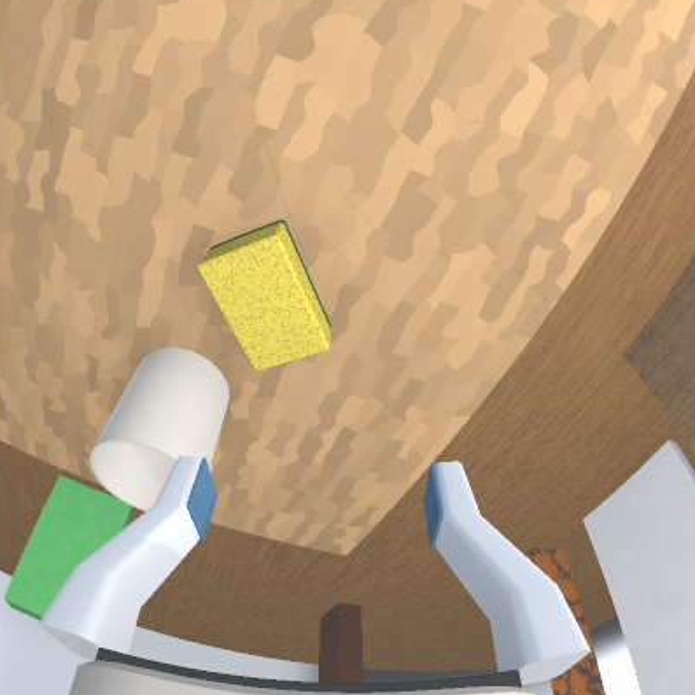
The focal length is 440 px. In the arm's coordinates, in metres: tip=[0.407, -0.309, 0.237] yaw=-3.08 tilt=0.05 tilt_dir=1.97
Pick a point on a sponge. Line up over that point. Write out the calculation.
Sponge: pixel (266, 296)
Going straight down, the gripper lands at: (332, 232)
Gap right in the picture ≈ -0.044 m
Gap up in the picture ≈ -0.032 m
Picture right, in the arm's axes = (cos(yaw), sin(yaw)) = (cos(-3.08), sin(-3.08)) = (-0.998, -0.062)
Picture up, in the arm's axes = (-sin(yaw), cos(yaw)) = (0.062, -0.998)
Move = gap right × picture right + gap up × picture up = -0.044 × (-0.998, -0.062) + (-0.032) × (0.062, -0.998) = (0.042, 0.035) m
Target = tip + move = (0.407, -0.309) + (0.042, 0.035) = (0.449, -0.274) m
Distance to move = √(0.042² + 0.035²) = 0.055 m
Lined up before moving (within 0.02 m)? 0.055 ≥ 0.02, so no
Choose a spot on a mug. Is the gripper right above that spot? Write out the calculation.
Mug: pixel (161, 421)
Going straight down, the gripper lands at: (332, 232)
Gap right in the picture ≈ -0.122 m
Gap up in the picture ≈ -0.102 m
Picture right, in the arm's axes = (cos(yaw), sin(yaw)) = (cos(-3.08), sin(-3.08)) = (-0.998, -0.062)
Picture up, in the arm's axes = (-sin(yaw), cos(yaw)) = (0.062, -0.998)
Move = gap right × picture right + gap up × picture up = -0.122 × (-0.998, -0.062) + (-0.102) × (0.062, -0.998) = (0.115, 0.109) m
Target = tip + move = (0.407, -0.309) + (0.115, 0.109) = (0.522, -0.200) m
Distance to move = √(0.115² + 0.109²) = 0.158 m
Lined up (within 0.02 m)? 0.158 ≥ 0.02, so no
